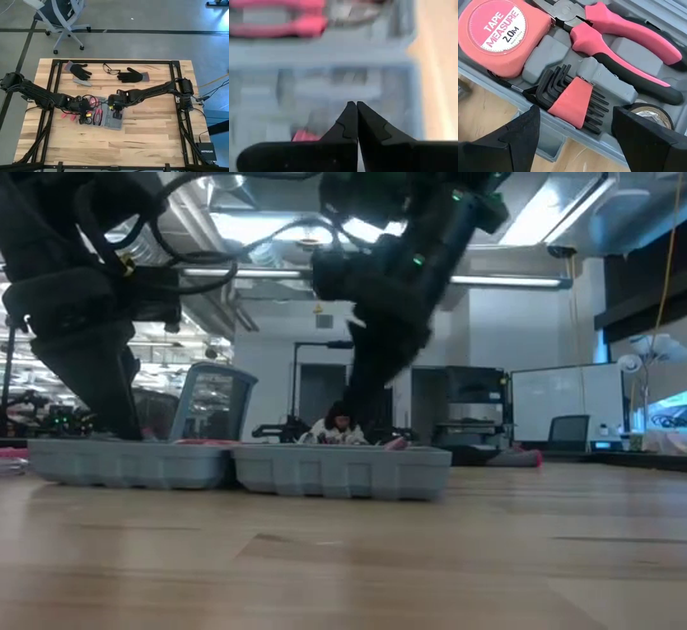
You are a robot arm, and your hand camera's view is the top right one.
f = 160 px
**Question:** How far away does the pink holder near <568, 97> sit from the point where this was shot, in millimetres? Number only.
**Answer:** 108

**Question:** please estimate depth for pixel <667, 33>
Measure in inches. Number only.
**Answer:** 5.5

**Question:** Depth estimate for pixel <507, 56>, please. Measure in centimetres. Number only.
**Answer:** 10.3

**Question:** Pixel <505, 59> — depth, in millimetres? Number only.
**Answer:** 102

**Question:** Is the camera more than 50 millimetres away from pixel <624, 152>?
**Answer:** yes

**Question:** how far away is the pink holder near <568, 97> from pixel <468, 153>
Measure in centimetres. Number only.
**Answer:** 7.7

